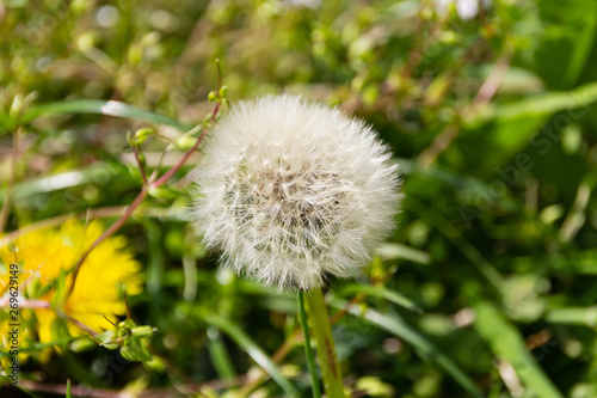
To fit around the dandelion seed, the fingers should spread 40 millimeters.
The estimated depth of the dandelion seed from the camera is 182 millimeters.
